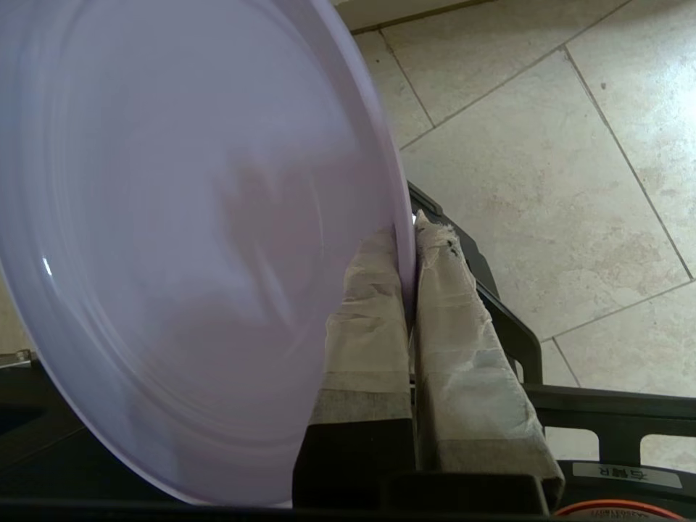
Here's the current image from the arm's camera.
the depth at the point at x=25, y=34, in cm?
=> About 16.3 centimetres
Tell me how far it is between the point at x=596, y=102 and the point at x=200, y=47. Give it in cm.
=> About 54.2 centimetres
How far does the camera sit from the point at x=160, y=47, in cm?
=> About 16.2 centimetres
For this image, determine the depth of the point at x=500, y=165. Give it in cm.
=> About 61.3 centimetres
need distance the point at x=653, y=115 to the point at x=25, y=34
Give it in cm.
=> About 60.3 centimetres
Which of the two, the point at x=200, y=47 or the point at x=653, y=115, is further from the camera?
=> The point at x=653, y=115
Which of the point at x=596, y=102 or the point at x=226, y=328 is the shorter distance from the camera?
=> The point at x=226, y=328
